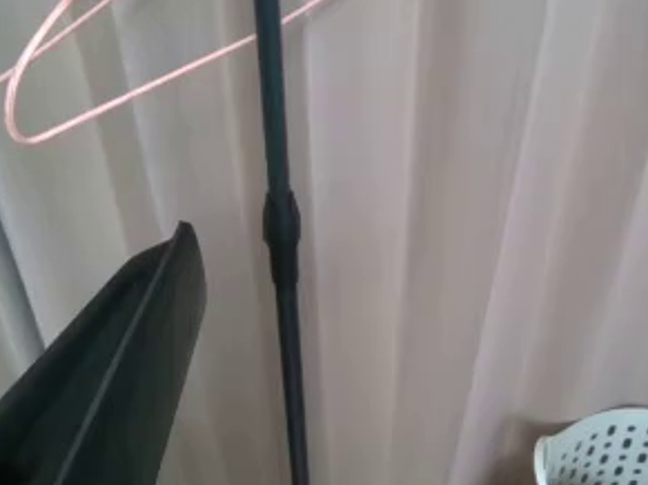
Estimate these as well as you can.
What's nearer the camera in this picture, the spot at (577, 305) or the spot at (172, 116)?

The spot at (172, 116).

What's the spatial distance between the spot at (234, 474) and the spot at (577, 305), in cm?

Around 63.1 cm.

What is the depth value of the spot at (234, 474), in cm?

Around 122.3 cm.

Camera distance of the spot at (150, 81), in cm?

Around 80.9 cm.

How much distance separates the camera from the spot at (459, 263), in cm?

Around 96.3 cm.

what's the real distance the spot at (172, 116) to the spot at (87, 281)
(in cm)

Around 29.0 cm.

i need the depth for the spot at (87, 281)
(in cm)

Around 100.8 cm.

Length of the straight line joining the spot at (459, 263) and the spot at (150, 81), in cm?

Around 44.0 cm.

